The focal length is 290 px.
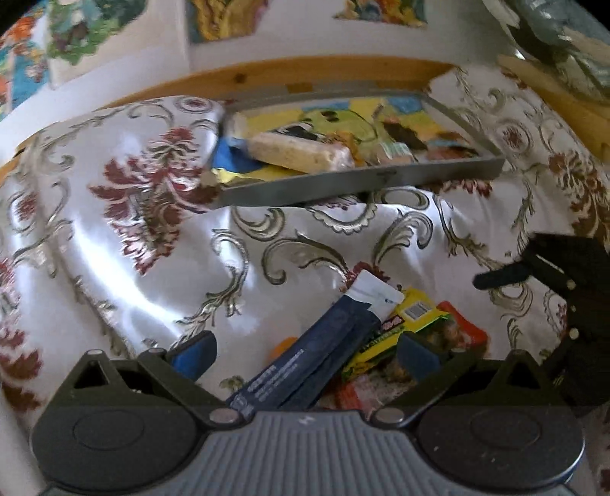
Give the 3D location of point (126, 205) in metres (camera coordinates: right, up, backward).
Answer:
(-0.184, 0.061, -0.241)

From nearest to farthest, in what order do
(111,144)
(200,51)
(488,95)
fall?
(111,144), (488,95), (200,51)

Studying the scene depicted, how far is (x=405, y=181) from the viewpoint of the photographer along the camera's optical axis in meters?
0.289

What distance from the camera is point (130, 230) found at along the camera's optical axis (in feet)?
0.766

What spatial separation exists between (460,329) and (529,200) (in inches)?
8.93

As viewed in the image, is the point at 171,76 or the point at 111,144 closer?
the point at 111,144

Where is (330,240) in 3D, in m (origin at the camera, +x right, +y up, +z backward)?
(0.018, 0.020, -0.231)

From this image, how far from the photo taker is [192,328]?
0.220 meters

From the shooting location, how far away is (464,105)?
0.378 metres

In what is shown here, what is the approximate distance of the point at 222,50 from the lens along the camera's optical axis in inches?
16.19

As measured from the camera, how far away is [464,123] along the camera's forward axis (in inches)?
13.84

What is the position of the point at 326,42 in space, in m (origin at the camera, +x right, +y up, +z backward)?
(0.039, 0.460, -0.450)

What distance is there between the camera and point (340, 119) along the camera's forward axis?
413mm

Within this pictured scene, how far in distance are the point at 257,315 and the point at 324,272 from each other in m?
0.069

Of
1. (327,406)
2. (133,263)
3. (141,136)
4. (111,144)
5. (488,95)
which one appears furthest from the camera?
(488,95)

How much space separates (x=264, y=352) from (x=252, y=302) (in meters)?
0.047

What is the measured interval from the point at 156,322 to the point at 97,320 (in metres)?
0.055

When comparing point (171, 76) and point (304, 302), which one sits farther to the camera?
point (171, 76)

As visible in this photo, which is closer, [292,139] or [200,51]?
[292,139]

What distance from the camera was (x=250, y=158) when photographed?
1.115 ft

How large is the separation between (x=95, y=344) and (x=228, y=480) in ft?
0.727

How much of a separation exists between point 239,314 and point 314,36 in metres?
0.549

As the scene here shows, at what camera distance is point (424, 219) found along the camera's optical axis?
0.236 m
